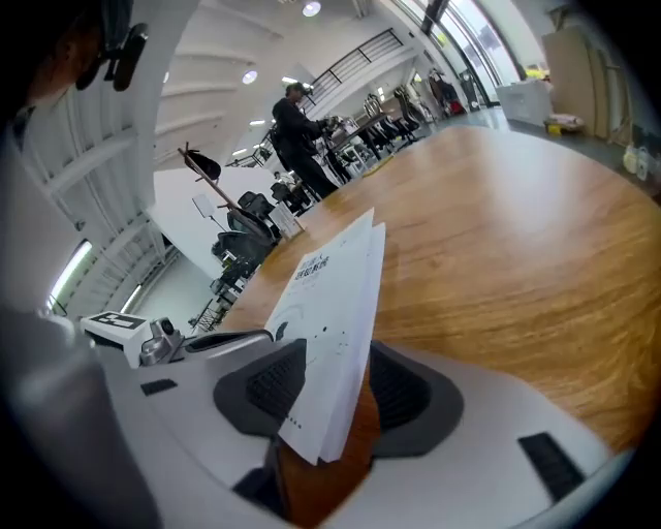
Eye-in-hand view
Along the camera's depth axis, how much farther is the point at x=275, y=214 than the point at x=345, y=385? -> 49.9 centimetres.
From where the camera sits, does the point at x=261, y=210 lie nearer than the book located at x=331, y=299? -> No.
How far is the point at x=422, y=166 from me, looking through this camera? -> 31.0 centimetres.
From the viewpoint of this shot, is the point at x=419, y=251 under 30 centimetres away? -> Yes.
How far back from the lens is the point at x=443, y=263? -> 12.4 centimetres.
